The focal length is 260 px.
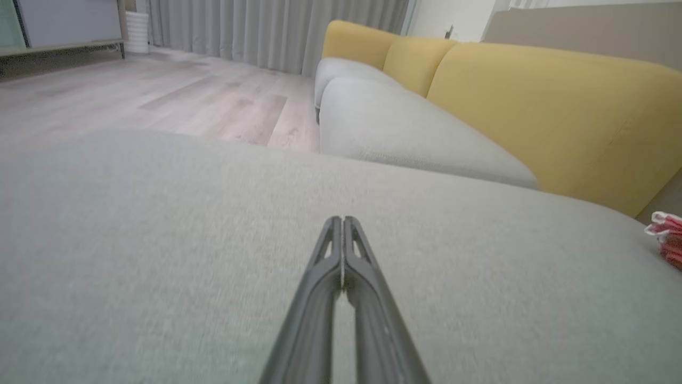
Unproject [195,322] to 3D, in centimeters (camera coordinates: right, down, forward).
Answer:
(-8.7, 7.1, 15.4)

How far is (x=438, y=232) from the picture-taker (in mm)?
276

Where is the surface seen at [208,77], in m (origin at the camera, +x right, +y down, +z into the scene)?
(-1.132, -1.078, 2.184)

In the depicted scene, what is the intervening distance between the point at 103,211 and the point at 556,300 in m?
0.402

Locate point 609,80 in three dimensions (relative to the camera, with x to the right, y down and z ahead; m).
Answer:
(0.672, -0.309, 0.613)

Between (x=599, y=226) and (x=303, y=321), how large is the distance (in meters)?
0.541

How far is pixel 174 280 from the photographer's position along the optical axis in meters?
0.172

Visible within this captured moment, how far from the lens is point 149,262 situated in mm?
179

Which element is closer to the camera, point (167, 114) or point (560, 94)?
point (560, 94)

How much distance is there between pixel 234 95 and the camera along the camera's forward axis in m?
1.918

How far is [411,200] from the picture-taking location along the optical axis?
32.3cm

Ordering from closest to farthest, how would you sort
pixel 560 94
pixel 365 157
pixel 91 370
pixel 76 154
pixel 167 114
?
1. pixel 91 370
2. pixel 76 154
3. pixel 365 157
4. pixel 560 94
5. pixel 167 114

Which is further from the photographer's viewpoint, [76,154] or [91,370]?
[76,154]

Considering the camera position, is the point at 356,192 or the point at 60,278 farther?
the point at 356,192

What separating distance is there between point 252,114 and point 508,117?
4.572 feet

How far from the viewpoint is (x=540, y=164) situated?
75.5 cm

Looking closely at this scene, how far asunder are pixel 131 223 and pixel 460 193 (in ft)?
1.259

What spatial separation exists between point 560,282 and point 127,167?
1.523ft

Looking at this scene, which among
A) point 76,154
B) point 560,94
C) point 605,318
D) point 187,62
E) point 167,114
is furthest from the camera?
point 187,62

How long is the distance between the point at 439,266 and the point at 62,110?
1.753 metres

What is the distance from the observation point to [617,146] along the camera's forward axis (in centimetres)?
59.9

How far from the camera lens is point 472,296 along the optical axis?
0.213 meters

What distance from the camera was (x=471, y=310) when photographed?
200 millimetres
